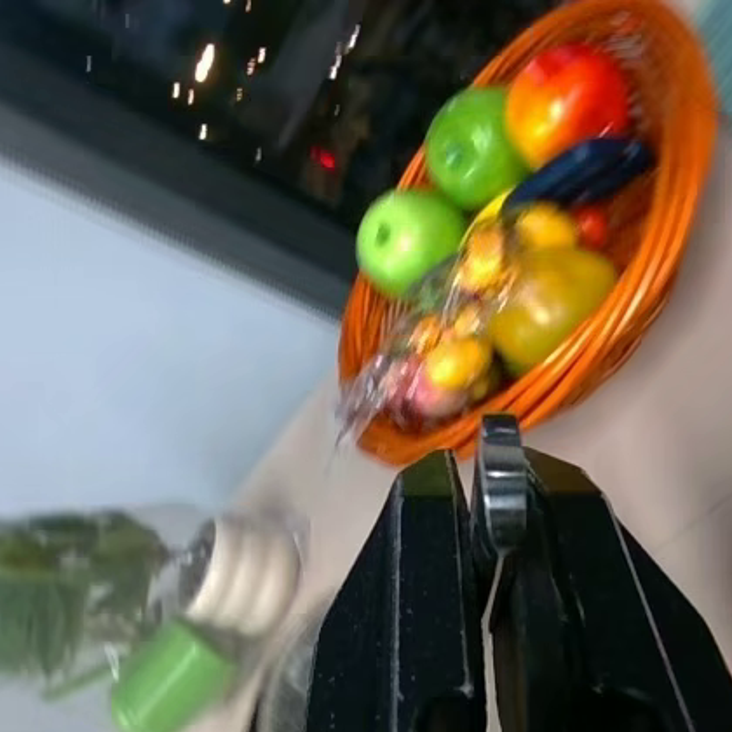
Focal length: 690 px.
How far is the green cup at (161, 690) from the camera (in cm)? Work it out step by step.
Actual span ~ 9.3 cm
Opposite edges: (121, 731), (208, 643)
Apparent span = sqrt((208 - 121)**2 + (731 - 643)**2) = 124 px
Depth = focal length * actual span / apparent span = 690 * 9.3 / 124 = 51.8 cm
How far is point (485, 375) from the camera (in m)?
0.346
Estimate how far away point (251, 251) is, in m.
0.758
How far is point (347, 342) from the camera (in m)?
0.470
